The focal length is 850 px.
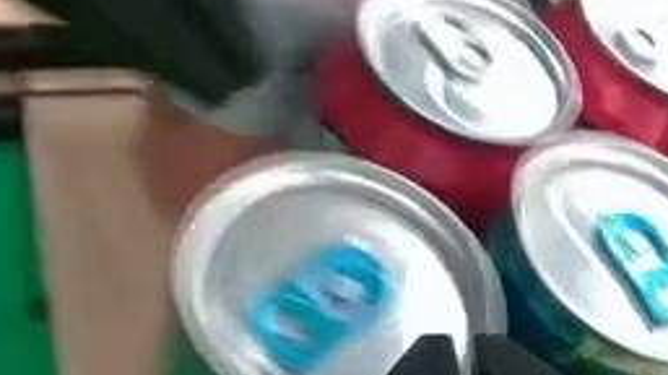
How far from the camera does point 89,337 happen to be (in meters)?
0.262

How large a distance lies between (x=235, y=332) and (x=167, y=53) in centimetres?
4.2

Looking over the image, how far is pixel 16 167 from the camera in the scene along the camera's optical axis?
46.9 cm

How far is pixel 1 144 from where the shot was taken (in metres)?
0.476

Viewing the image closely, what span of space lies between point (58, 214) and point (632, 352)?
0.673ft

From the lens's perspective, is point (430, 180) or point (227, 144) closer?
point (430, 180)

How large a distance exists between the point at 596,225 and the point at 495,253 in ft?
0.070

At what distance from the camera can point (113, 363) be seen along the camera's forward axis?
25.8 centimetres

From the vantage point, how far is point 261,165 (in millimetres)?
141

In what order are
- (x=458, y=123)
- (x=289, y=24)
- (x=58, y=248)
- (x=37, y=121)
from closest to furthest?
(x=458, y=123), (x=289, y=24), (x=58, y=248), (x=37, y=121)

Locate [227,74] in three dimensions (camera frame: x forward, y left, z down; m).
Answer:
(0.111, 0.013, -0.014)

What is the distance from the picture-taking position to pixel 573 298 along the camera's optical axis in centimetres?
14.4

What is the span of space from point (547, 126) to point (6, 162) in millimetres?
360

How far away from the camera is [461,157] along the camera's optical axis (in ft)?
0.593

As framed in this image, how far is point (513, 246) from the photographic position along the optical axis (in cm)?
14.8

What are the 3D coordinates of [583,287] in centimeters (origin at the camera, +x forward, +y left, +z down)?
(14.6, -4.4, 1.8)

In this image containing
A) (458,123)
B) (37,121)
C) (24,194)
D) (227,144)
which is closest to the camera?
(458,123)

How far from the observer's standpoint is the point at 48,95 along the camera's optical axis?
0.327 metres

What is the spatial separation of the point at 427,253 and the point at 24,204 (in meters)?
0.361

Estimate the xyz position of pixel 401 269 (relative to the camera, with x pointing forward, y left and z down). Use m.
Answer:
(0.138, -0.011, 0.014)

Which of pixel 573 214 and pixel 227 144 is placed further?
pixel 227 144

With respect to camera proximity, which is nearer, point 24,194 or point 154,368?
point 154,368

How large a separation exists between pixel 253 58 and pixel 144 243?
0.186m
